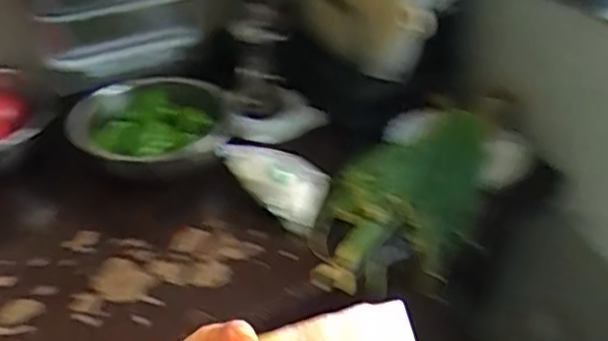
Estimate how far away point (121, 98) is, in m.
0.854
